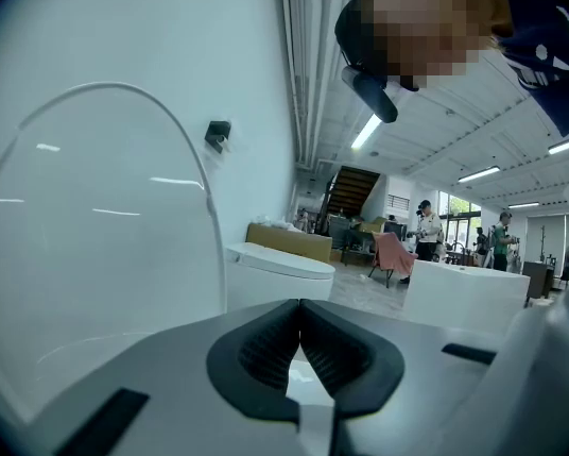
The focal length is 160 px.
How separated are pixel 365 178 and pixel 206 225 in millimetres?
4956

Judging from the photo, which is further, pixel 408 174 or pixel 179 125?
pixel 408 174

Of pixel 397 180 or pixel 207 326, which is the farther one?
pixel 397 180

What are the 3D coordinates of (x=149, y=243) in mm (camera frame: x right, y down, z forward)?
(-193, 24, 194)

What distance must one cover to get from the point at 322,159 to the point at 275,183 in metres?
2.414

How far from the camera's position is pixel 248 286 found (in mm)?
941

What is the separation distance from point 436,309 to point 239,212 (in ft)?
6.897

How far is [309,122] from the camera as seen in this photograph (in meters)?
2.567

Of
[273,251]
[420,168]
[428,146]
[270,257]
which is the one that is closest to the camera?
[270,257]

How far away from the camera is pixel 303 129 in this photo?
2.861 m

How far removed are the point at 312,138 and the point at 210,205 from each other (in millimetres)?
3478

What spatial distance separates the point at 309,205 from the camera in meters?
4.540

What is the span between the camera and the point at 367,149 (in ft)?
10.597

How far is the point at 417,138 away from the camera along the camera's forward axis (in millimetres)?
2443

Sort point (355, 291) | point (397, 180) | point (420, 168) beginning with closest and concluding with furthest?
1. point (355, 291)
2. point (420, 168)
3. point (397, 180)

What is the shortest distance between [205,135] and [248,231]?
1020 millimetres

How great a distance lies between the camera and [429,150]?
103.54 inches

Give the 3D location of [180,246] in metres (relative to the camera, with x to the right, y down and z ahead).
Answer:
(-0.177, 0.031, 0.251)

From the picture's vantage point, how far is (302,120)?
2.617 m

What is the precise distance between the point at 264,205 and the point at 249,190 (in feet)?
2.052

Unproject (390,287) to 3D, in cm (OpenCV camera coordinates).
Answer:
(176.4, 102.7, 229.8)

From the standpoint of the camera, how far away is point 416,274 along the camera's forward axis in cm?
143.7

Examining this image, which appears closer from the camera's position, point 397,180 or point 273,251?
point 273,251
